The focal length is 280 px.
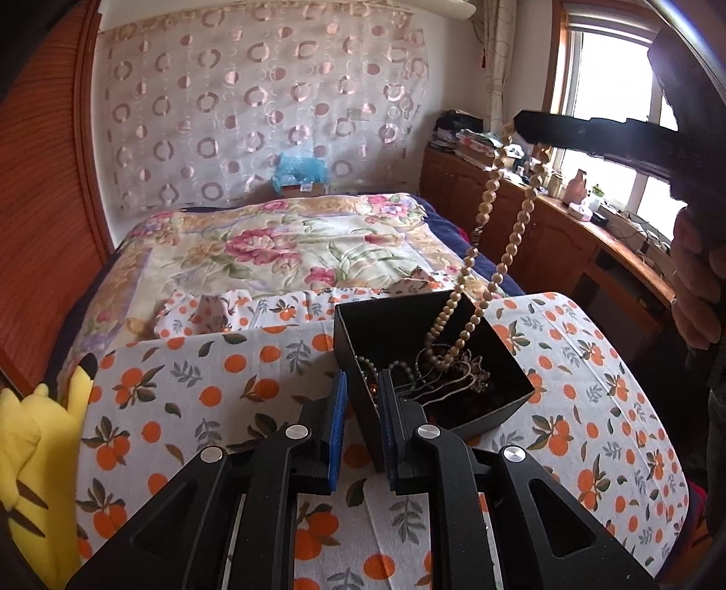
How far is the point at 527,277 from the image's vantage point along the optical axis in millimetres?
1355

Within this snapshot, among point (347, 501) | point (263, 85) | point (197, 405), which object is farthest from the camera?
point (263, 85)

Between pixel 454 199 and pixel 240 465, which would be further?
pixel 454 199

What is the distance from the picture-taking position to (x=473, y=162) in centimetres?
155.7

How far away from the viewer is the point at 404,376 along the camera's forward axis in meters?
0.249

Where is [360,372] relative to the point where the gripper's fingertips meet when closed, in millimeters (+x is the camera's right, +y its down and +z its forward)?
(-1, 7, 51)

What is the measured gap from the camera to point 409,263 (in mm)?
933

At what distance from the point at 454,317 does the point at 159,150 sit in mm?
2030

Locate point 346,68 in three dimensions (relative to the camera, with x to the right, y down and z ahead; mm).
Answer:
(-108, -1602, 1347)

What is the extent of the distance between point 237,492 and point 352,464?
5.66 inches

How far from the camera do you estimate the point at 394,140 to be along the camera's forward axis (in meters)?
1.789

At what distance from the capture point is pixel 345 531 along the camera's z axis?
0.480 ft

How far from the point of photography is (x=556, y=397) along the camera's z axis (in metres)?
0.242

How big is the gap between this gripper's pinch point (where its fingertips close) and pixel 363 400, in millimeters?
63

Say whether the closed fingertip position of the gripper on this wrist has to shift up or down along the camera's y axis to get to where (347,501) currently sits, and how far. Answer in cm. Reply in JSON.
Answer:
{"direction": "down", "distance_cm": 10.2}

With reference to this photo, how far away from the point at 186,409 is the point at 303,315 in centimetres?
48.9

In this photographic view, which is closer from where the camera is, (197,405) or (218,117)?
(197,405)

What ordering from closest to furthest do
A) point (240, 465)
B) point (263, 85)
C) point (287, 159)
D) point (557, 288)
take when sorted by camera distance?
point (240, 465)
point (557, 288)
point (263, 85)
point (287, 159)

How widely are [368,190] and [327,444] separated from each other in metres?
2.151

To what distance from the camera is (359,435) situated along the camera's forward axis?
0.204 m

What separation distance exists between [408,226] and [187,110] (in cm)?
158.9

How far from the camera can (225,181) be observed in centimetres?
160.8

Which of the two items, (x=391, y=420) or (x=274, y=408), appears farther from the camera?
(x=274, y=408)

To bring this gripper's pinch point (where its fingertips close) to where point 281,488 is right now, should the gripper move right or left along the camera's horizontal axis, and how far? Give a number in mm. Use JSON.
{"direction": "left", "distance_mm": 19}

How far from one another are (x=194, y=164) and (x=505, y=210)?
6.530 ft

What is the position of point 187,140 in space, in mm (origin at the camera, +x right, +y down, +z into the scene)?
(-1140, -1091, 1301)

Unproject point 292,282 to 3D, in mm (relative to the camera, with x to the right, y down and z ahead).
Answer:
(-203, -75, 789)
